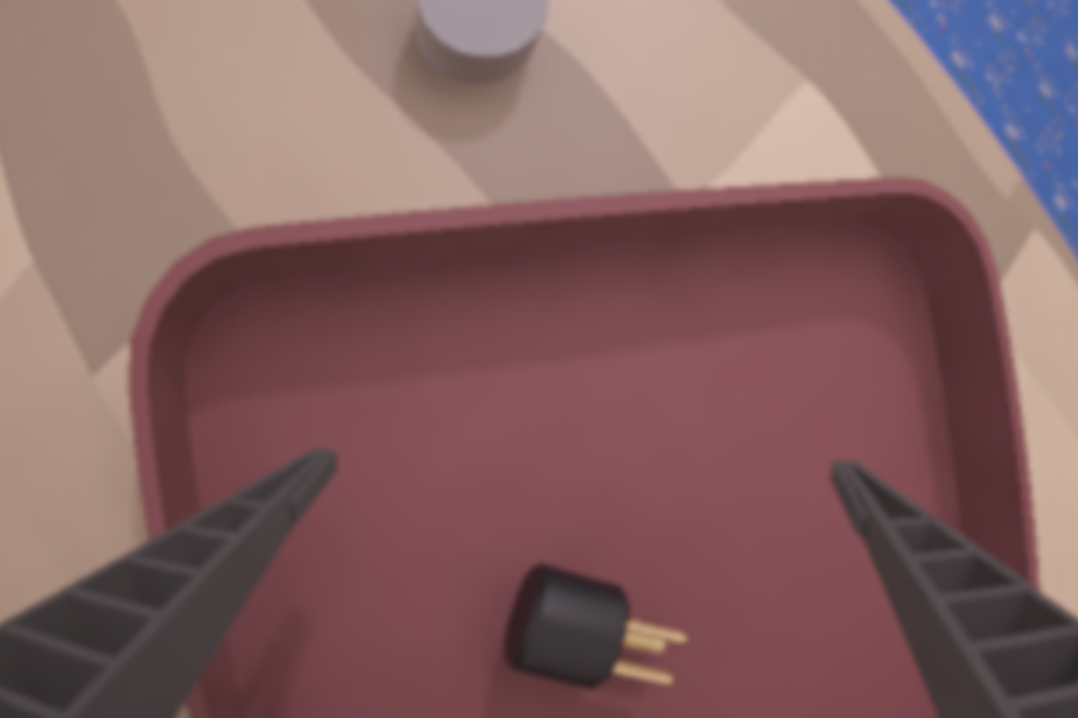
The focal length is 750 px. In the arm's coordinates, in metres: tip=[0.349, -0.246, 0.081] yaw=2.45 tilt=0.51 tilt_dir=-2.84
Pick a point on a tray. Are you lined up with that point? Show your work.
Tray: at (596, 464)
Going straight down, the gripper lands at: (530, 456)
Offset right in the image ≈ 0.019 m
Offset up in the image ≈ -0.002 m
Image right, in the arm's axes = (cos(yaw), sin(yaw)) = (cos(2.45), sin(2.45)) = (-0.770, 0.638)
Image up, in the arm's axes = (-sin(yaw), cos(yaw)) = (-0.638, -0.770)
Move = offset right * image right + offset up * image up = 0.019 * (-0.770, 0.638) + (-0.002) * (-0.638, -0.770) = (-0.013, 0.014) m
New position = tip + move = (0.349, -0.246) + (-0.013, 0.014) = (0.336, -0.232) m
Length of the move = sqrt((-0.013)^2 + 0.014^2) = 0.019 m
Lined up (within 0.02 m)? 0.019 < 0.02, so yes
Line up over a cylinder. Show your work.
Cylinder: at (481, 15)
Going straight down, the gripper lands at: (530, 456)
Offset right in the image ≈ -0.024 m
Offset up in the image ≈ 0.126 m
Image right, in the arm's axes = (cos(yaw), sin(yaw)) = (cos(2.45), sin(2.45)) = (-0.770, 0.638)
Image up, in the arm's axes = (-sin(yaw), cos(yaw)) = (-0.638, -0.770)
Move = offset right * image right + offset up * image up = -0.024 * (-0.770, 0.638) + 0.126 * (-0.638, -0.770) = (-0.062, -0.112) m
New position = tip + move = (0.349, -0.246) + (-0.062, -0.112) = (0.287, -0.358) m
Length of the move = sqrt((-0.062)^2 + (-0.112)^2) = 0.128 m
Lined up to begin with (within 0.02 m)? 0.128 >= 0.02, so no
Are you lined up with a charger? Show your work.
Charger: at (575, 628)
Going straight down, the gripper lands at: (530, 456)
Offset right in the image ≈ 0.007 m
Offset up in the image ≈ -0.044 m
Image right, in the arm's axes = (cos(yaw), sin(yaw)) = (cos(2.45), sin(2.45)) = (-0.770, 0.638)
Image up, in the arm's axes = (-sin(yaw), cos(yaw)) = (-0.638, -0.770)
Move = offset right * image right + offset up * image up = 0.007 * (-0.770, 0.638) + (-0.044) * (-0.638, -0.770) = (0.023, 0.038) m
New position = tip + move = (0.349, -0.246) + (0.023, 0.038) = (0.372, -0.208) m
Length of the move = sqrt(0.023^2 + 0.038^2) = 0.044 m
Lined up (within 0.02 m)? 0.044 >= 0.02, so no
